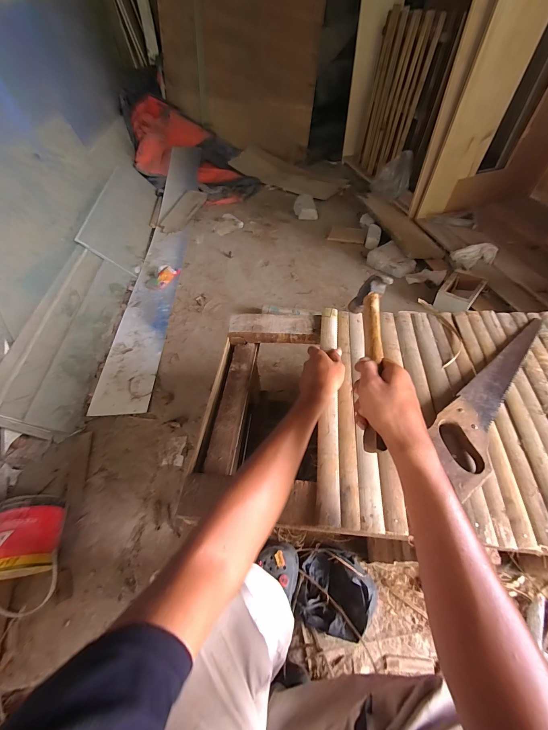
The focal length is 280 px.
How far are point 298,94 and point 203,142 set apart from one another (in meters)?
0.736

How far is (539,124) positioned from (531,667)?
201.7 centimetres

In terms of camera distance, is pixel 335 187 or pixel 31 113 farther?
pixel 335 187

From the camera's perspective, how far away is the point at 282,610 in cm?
58.0

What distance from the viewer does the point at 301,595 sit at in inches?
25.75

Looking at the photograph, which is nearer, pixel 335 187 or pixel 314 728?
pixel 314 728

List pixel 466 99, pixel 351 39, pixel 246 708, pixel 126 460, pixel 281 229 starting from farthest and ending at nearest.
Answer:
pixel 351 39
pixel 281 229
pixel 466 99
pixel 126 460
pixel 246 708

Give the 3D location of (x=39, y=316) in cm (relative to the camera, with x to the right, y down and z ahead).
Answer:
(-87.1, -17.9, 105.5)

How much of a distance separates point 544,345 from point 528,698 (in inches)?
20.58

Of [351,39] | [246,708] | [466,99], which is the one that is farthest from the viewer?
[351,39]

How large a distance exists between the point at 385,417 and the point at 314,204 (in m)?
1.707

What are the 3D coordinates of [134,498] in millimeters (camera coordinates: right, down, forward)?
(-419, 401, 853)

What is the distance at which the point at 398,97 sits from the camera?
1.501 m

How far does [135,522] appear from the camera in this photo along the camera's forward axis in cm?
82.7

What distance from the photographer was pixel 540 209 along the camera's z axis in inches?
60.34

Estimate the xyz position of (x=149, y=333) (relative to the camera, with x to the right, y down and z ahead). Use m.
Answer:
(-0.535, -0.134, 1.225)

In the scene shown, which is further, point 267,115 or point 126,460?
point 267,115

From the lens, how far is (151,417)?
996 millimetres

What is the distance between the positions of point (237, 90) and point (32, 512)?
269.2cm

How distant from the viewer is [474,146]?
1317 millimetres

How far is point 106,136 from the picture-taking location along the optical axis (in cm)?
158.0

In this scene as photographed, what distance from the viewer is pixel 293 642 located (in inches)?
25.53

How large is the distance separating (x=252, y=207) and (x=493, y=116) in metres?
1.224
